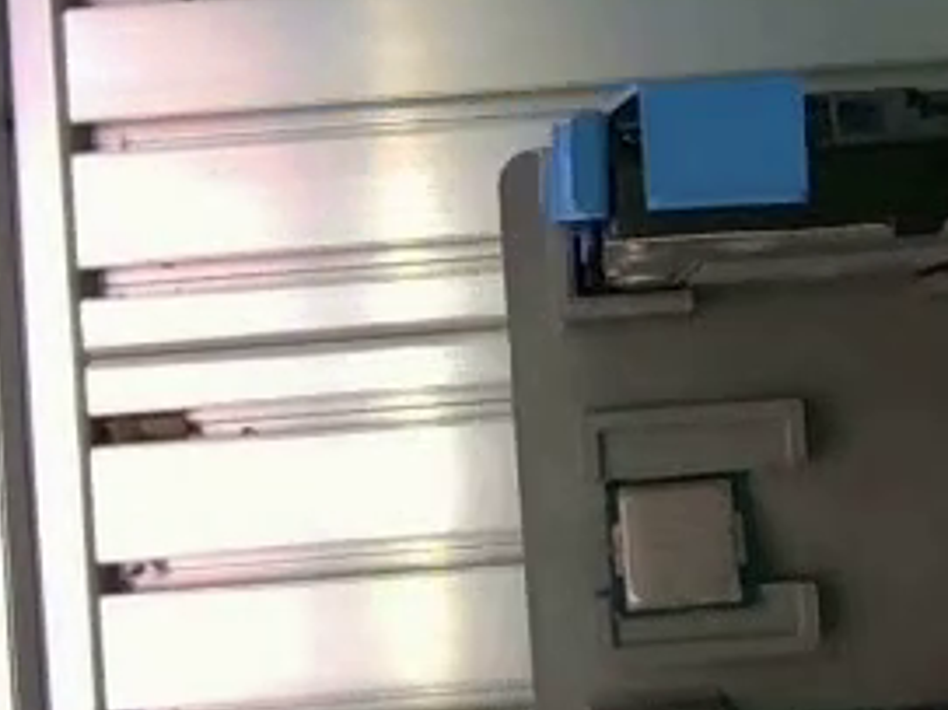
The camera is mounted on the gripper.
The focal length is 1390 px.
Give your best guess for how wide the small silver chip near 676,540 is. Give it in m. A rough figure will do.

Around 0.03 meters

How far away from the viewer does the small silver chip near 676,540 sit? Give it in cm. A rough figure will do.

Around 36 centimeters

